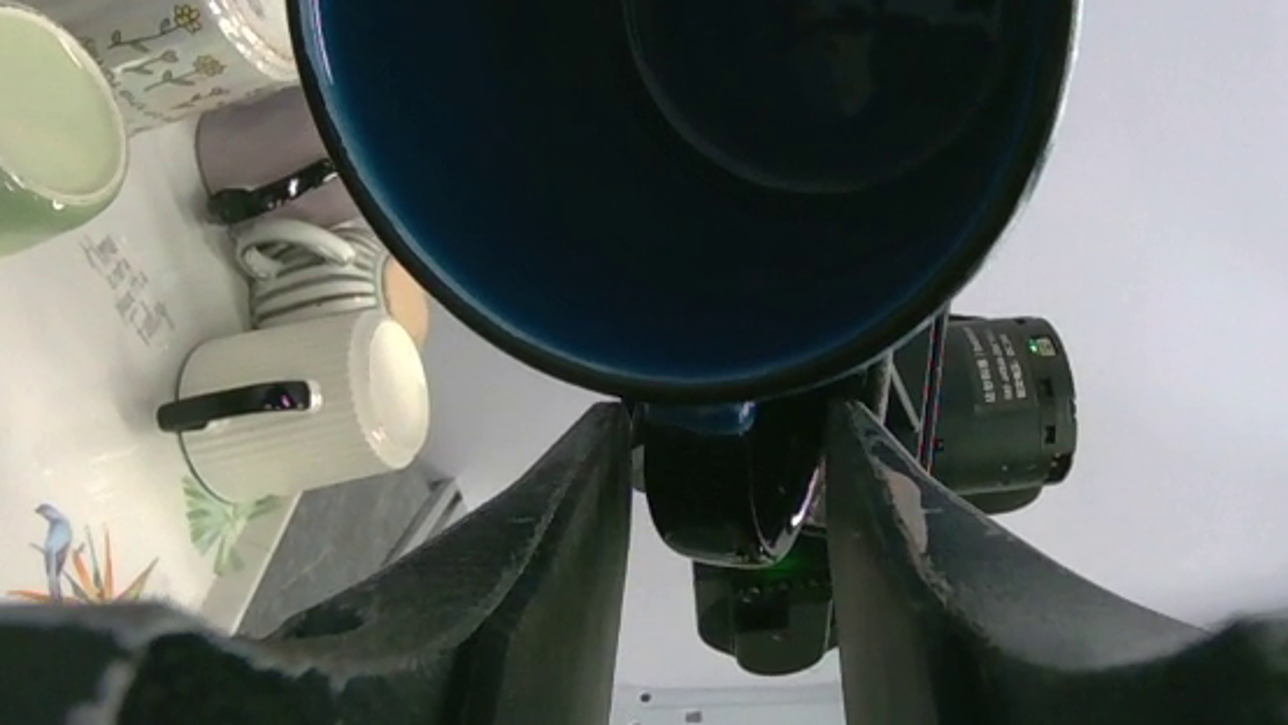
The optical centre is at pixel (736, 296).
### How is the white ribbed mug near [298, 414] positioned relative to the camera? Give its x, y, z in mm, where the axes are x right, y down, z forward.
(-213, 58, 487)

